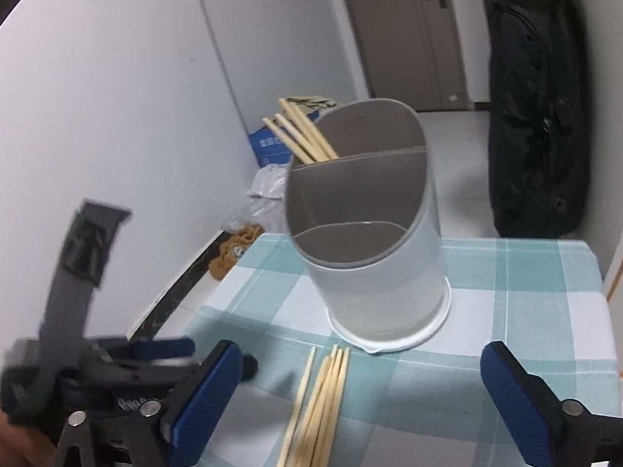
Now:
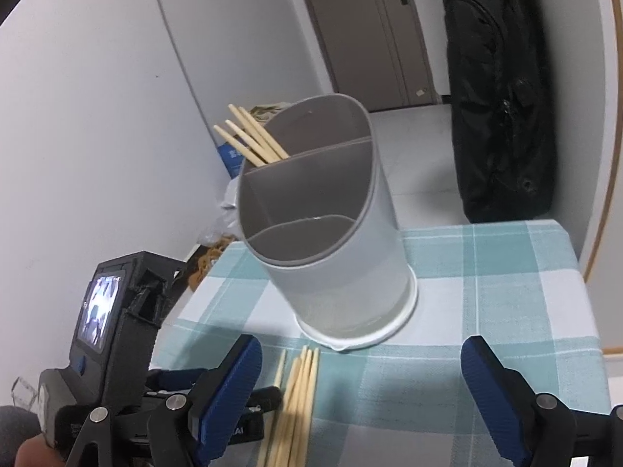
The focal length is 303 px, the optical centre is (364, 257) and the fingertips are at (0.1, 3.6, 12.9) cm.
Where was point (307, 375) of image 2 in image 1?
[336, 374]
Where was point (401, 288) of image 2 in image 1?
[436, 297]
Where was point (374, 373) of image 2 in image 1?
[403, 377]
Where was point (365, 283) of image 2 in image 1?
[406, 290]
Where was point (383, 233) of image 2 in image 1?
[429, 244]
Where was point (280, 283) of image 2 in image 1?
[321, 282]
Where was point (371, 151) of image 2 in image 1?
[425, 162]
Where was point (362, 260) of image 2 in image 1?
[408, 268]
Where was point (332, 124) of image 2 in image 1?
[385, 130]
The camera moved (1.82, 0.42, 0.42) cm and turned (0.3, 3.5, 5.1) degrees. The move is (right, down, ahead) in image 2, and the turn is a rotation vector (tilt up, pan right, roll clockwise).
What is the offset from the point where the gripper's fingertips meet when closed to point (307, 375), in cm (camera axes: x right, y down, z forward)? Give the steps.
Same point in image 1: (336, 374)
Lens distortion: too large to triangulate
Depth by eye: about 23.1 cm
Right of the camera: about -4.7 cm
Down from the camera: about 9.7 cm
From the fingertips = (right, down, depth) - fingertips = (-4.7, 9.7, 23.1) - (0.1, 3.6, 12.9) = (-4.8, 6.1, 10.2) cm
Between the fingers? no
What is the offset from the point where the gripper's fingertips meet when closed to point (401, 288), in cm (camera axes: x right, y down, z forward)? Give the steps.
Same point in image 1: (436, 297)
Lens distortion: too large to triangulate
Depth by eye: about 23.7 cm
Right of the camera = (x - centre x) * depth / focal length = (401 - 364) * 23.7 / 303 = 2.9 cm
Down from the camera = (y - centre y) * depth / focal length = (288 - 257) * 23.7 / 303 = 2.4 cm
From the fingertips = (right, down, depth) - fingertips = (2.9, 2.4, 23.7) - (0.1, 3.6, 12.9) = (2.8, -1.2, 10.8) cm
Between the fingers? no
